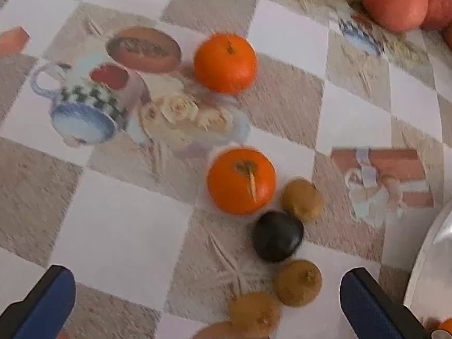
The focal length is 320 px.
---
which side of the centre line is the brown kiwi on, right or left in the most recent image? right
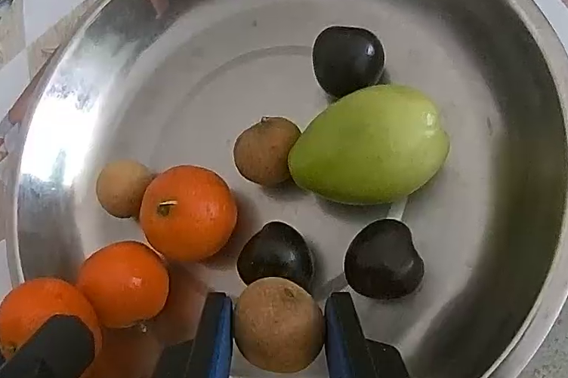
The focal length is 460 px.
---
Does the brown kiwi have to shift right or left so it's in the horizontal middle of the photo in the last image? right
